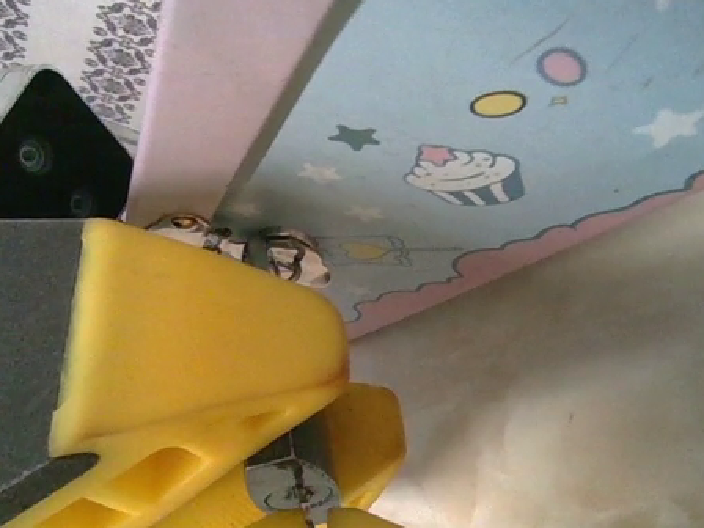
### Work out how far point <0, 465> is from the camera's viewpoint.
approximately 0.067 meters

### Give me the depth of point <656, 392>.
approximately 0.108 meters

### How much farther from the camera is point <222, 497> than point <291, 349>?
approximately 0.026 meters

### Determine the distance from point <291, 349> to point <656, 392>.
approximately 0.066 meters

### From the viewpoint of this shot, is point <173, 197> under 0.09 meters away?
no

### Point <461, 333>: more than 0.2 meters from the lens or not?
no

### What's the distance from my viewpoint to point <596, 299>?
approximately 0.125 meters

